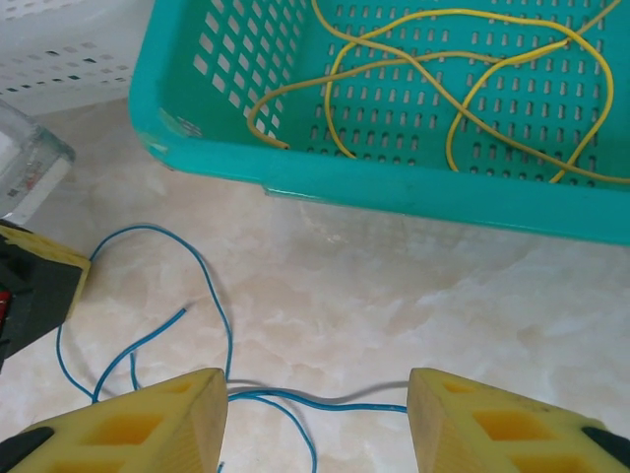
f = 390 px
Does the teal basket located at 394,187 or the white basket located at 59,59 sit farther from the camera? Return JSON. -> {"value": "white basket"}
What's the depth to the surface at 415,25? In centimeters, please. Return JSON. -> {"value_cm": 24.8}
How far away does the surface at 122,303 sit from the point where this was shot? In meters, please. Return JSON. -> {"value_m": 0.244}
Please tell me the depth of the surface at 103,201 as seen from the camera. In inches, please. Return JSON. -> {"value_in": 10.3}
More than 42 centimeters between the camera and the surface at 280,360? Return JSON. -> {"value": false}
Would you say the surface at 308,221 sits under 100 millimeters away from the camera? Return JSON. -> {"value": false}
